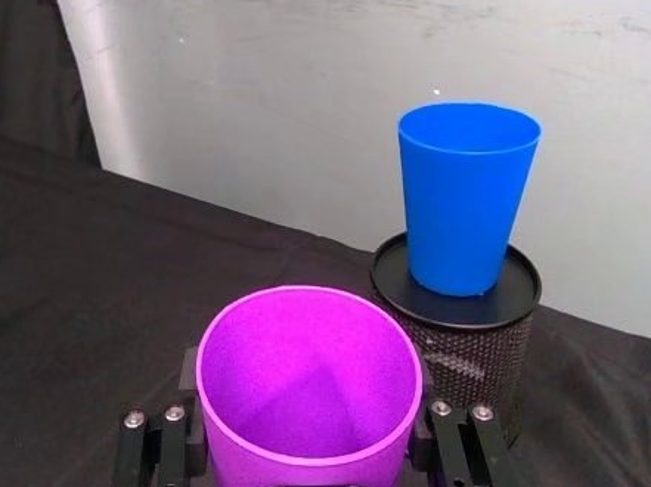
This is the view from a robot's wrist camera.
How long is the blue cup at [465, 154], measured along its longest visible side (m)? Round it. around 0.10 metres
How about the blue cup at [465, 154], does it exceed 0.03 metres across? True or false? true
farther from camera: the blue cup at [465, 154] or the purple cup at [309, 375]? the blue cup
